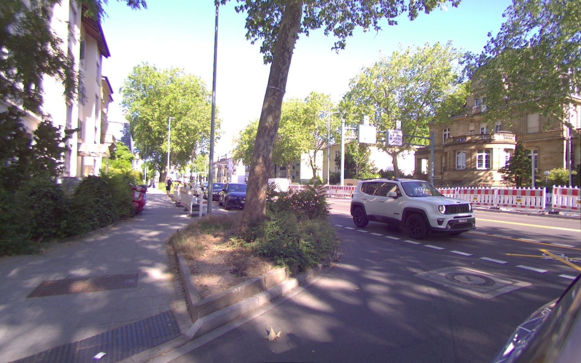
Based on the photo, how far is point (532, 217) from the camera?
12.2 m

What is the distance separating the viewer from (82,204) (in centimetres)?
702

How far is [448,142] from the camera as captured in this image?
128ft

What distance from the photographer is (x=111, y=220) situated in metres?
8.73

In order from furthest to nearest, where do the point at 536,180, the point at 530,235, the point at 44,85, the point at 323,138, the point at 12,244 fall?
the point at 323,138 > the point at 536,180 > the point at 530,235 > the point at 44,85 > the point at 12,244

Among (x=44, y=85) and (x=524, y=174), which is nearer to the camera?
(x=44, y=85)

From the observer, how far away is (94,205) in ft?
25.3

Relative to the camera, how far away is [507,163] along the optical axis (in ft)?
115

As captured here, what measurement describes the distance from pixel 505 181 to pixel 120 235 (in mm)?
35703

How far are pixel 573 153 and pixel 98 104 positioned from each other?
4741cm

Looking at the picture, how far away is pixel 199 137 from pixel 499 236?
157 feet

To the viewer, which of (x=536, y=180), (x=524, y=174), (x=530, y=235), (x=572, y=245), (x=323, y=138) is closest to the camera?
(x=572, y=245)

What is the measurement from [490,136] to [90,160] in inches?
1755

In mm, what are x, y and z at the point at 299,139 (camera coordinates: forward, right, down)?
(52922, 2330, -6492)

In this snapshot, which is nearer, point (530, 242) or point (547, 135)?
point (530, 242)

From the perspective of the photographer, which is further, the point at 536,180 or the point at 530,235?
the point at 536,180

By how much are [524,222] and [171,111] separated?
161 feet

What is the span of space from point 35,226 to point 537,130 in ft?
143

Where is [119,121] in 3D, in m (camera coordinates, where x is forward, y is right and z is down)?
(58.09, -32.22, -10.46)

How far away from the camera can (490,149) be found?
40.8m

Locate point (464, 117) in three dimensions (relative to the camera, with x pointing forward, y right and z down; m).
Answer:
(41.22, 24.38, -8.01)

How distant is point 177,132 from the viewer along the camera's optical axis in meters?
47.6

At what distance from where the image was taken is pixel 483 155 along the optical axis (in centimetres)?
4291
